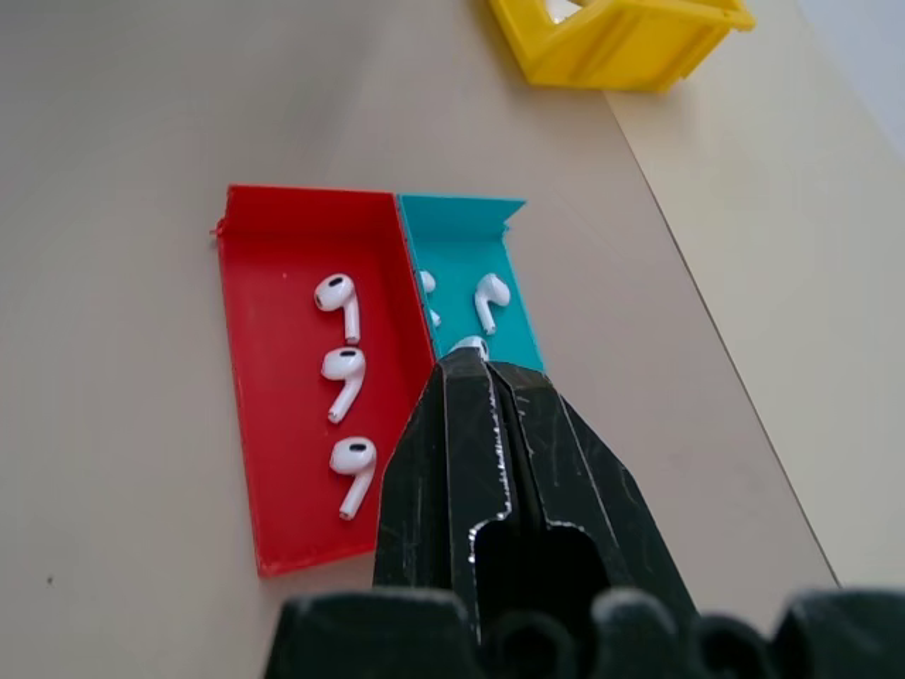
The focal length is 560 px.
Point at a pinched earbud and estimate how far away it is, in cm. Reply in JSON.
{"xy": [344, 364], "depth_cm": 23.0}
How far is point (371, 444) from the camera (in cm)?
22.0
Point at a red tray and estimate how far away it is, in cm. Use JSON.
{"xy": [284, 239], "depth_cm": 25.5}
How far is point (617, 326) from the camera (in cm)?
31.7
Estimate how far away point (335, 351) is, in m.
0.23
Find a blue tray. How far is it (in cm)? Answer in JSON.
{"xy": [454, 232], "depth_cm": 29.2}
